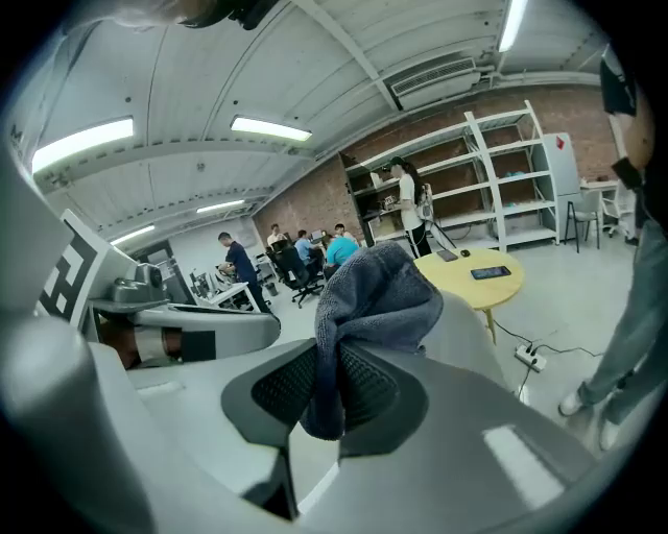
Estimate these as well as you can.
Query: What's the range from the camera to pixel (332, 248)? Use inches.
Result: 91.5 in
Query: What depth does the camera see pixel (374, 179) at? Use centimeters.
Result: 225.4 cm
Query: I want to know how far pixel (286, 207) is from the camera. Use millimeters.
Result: 4304 mm
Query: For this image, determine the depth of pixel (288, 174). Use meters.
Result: 3.768 m
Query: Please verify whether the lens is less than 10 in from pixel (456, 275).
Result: No
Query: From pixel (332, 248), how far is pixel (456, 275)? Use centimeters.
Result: 185.7 cm
